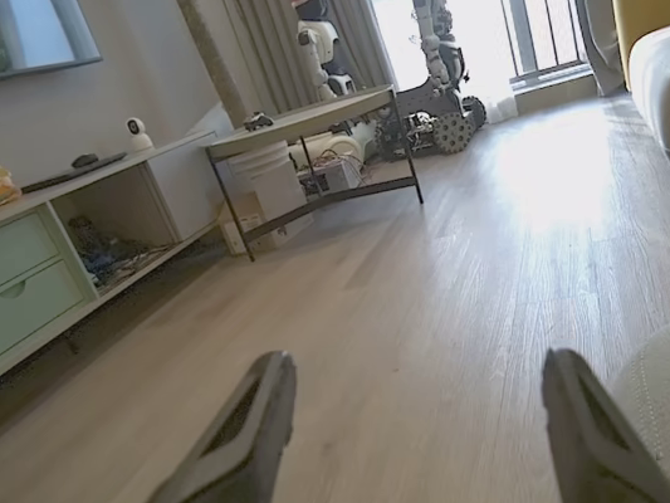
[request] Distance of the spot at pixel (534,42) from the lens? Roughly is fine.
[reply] The camera is separated from the spot at pixel (534,42) by 146 in.
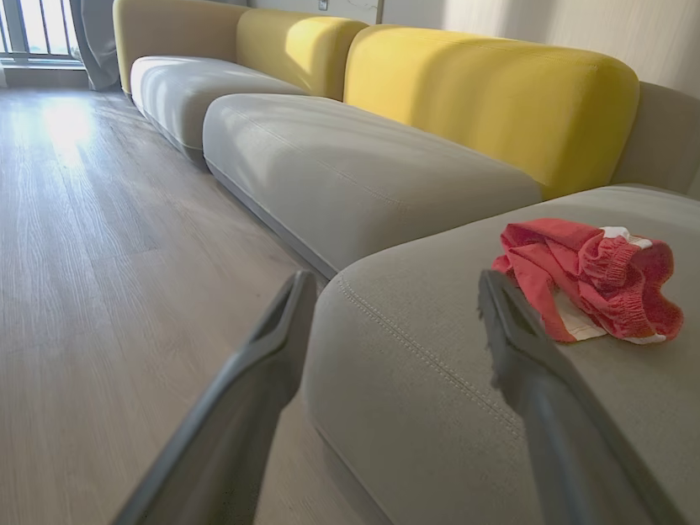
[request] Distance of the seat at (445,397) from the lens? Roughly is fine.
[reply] The camera is separated from the seat at (445,397) by 16 in.
